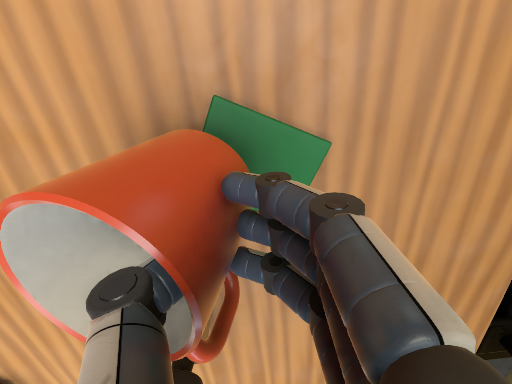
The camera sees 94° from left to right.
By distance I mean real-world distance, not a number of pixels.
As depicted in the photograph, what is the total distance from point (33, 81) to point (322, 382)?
1.593ft

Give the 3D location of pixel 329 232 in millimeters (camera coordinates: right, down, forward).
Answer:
(21, 11, 67)

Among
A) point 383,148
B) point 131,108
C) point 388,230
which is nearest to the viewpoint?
point 131,108

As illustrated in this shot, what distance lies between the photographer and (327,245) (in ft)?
0.213

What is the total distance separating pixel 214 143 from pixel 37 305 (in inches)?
4.52

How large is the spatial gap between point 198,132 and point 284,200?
3.28 inches

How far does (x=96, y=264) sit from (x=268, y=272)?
3.86 inches

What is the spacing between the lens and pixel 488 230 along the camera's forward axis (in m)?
0.242

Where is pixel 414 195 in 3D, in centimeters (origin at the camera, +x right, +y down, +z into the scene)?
(14.6, 0.3, 22.0)

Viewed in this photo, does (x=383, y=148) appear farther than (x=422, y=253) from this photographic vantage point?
No

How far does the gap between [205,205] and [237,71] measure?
0.114 metres

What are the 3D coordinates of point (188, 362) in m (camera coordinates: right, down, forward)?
(-0.064, 0.161, 0.225)

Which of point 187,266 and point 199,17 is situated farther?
point 199,17

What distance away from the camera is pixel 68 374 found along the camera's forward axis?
326 millimetres

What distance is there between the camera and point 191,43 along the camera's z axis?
16.1 cm

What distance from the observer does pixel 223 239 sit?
105 mm

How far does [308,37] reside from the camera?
16.2 centimetres

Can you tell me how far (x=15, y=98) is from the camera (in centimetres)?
17.2

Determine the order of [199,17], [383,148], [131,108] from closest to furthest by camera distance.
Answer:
[199,17] < [131,108] < [383,148]

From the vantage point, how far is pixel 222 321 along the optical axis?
0.148 m

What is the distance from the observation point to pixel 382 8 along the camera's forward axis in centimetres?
15.6

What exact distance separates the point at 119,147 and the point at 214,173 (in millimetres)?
116

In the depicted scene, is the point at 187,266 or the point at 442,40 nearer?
the point at 187,266
